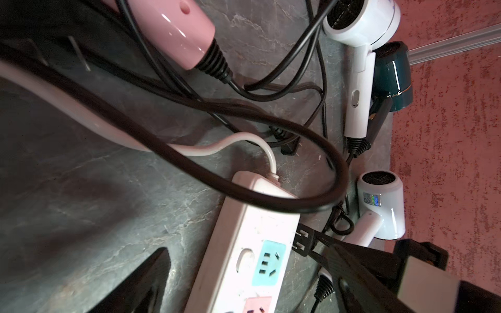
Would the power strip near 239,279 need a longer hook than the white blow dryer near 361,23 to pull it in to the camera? no
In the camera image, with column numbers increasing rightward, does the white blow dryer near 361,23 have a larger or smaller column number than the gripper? larger
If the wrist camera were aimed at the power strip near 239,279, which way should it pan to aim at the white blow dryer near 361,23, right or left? right
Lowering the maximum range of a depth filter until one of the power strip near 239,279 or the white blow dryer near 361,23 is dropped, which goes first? the white blow dryer
